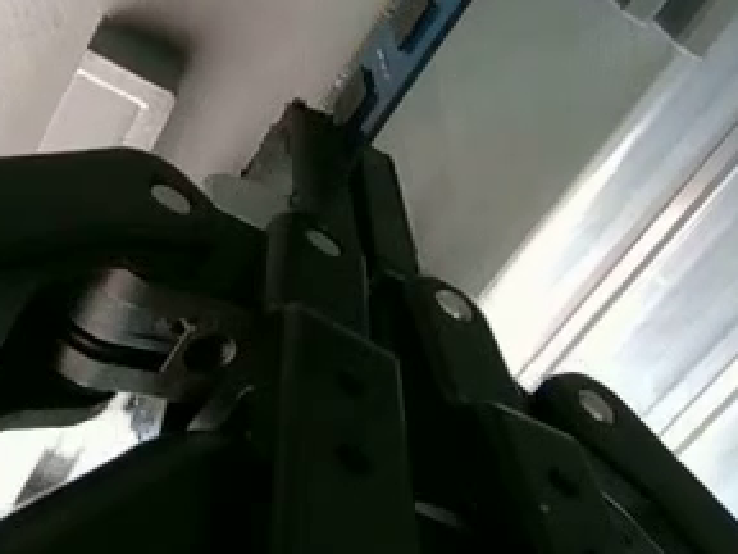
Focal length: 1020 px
Prompt: What depth would a depth sensor at the camera report for pixel (78, 396) in centimeters? Spell it out.
Response: Eleven centimetres

Prompt: What depth would a depth sensor at the camera report for pixel (298, 16) in centimeters? Spell it out.
Response: Seventeen centimetres

Prompt: What depth would a depth sensor at the camera report for pixel (488, 360) in centimeters? Spell it out.
Response: Twelve centimetres

Prompt: What depth would a depth sensor at the camera report for pixel (321, 32) in centimeters? Spell it out.
Response: Eighteen centimetres

Prompt: What depth would a depth sensor at the camera report for pixel (670, 144) in centimeters? Spell it out.
Response: Twenty centimetres

